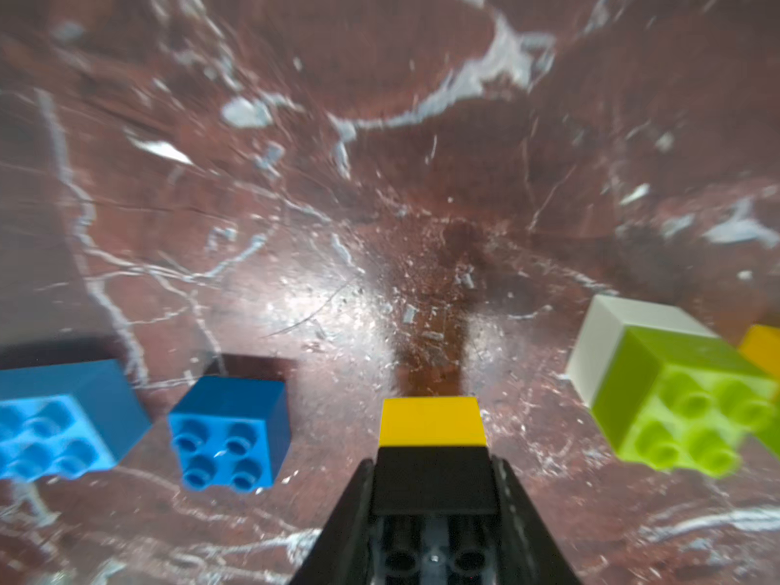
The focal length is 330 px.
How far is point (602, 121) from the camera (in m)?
0.095
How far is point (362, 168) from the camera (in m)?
0.099
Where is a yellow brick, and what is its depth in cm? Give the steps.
Location: (430, 420)
Edges: (381, 422), (482, 421)
Size in the image = sqrt((482 - 381)**2 + (422 - 421)**2) = 101 px
Real size ~ 3.1 cm
Depth = focal length * real size / size in the image = 330 * 3.1 / 101 = 10.1 cm
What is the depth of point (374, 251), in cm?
10.9
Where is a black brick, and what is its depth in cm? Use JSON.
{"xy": [435, 481], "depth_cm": 8.1}
